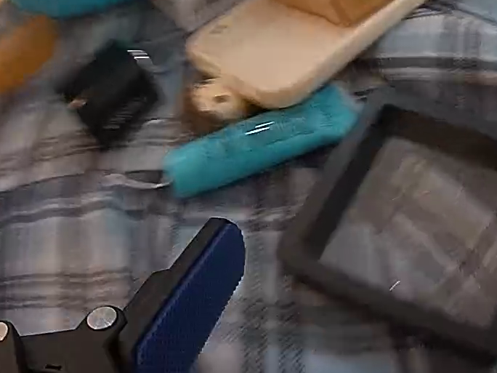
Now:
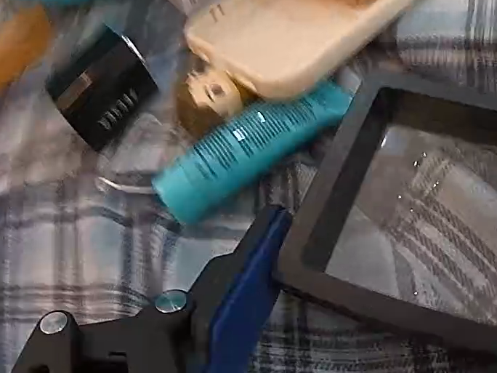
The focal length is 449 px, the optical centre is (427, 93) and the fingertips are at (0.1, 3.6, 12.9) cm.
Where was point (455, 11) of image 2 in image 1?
[432, 33]
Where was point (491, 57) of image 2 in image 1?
[461, 74]
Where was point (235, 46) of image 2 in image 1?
[234, 60]
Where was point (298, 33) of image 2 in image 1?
[291, 50]
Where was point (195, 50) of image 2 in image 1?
[198, 63]
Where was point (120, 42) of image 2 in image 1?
[126, 54]
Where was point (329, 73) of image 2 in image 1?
[319, 86]
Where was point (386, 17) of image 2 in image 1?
[370, 38]
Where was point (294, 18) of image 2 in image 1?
[288, 36]
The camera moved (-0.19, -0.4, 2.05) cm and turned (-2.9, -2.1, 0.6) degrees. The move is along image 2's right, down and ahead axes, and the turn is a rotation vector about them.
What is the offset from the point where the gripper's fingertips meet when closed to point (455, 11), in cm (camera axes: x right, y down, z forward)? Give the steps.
In image 1: (432, 33)
Lens distortion: small
With the camera's turn undone = (432, 33) rotated by (2.9, 2.1, -0.6) degrees = (448, 9)
Parallax in x = 448 - 455 = -7 px, too small to triangulate
Depth ≈ 16.2 cm
Right of the camera = (x - centre x) * depth / focal length = (455 - 427) * 16.2 / 449 = 1.0 cm
Down from the camera = (y - centre y) * depth / focal length = (11 - 93) * 16.2 / 449 = -3.0 cm
From the fingertips = (right, down, depth) - fingertips = (1.0, -3.0, 16.2) - (0.1, 3.6, 12.9) = (0.9, -6.6, 3.3) cm
If I closed now, would that point be between the fingertips? no
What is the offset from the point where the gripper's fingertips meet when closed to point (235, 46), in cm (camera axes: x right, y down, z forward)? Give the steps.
In image 1: (234, 60)
Lens distortion: significant, but it mostly cancels in the depth
With the camera's turn undone = (234, 60) rotated by (2.9, 2.1, -0.6) degrees = (252, 40)
Parallax in x = 252 - 235 = 17 px
Pixels from centre = 252 - 427 = -175 px
Depth = (focal length * move right - pixels from centre * move ahead) / parallax = (449 * (-0.19) - (-175) * 2.05) / 17 = (-85.31 - (-358.75)) / 17 = 273.44 / 17 = 16.1 cm
Right of the camera ≈ -7.4 cm
Down from the camera ≈ -1.8 cm
From the fingertips = (right, down, depth) - fingertips = (-7.4, -1.8, 16.1) - (0.1, 3.6, 12.9) = (-7.5, -5.4, 3.2) cm
If I closed now, would that point be between the fingertips? no
